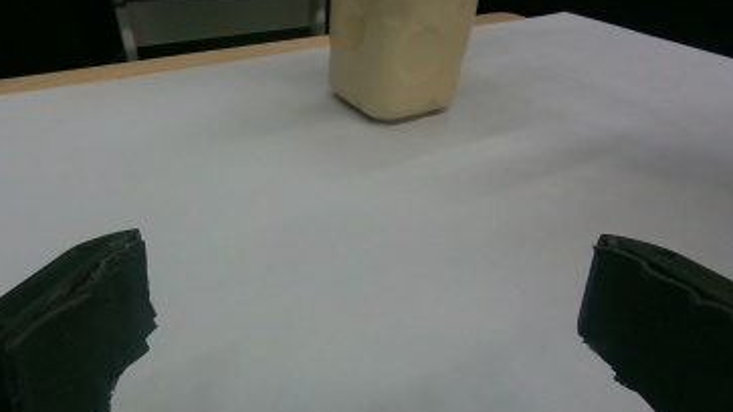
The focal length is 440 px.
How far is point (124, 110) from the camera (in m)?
0.329
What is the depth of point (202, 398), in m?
0.156
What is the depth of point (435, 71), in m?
0.308
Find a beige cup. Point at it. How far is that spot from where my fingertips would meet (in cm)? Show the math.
Where the fingertips would meet: pixel (362, 257), depth ~ 11.2 cm
Beige cup: pixel (398, 29), depth ~ 27.6 cm
Ahead = object depth - fingertip depth = 27.6 - 11.2 = 16.4 cm
Right of the fingertips ~ 3.9 cm
Down from the fingertips ~ -13.5 cm
Distance = sqrt(ahead**2 + right**2 + down**2) = sqrt(16.4**2 + 3.9**2 + (-13.5)**2) = 21.6 cm
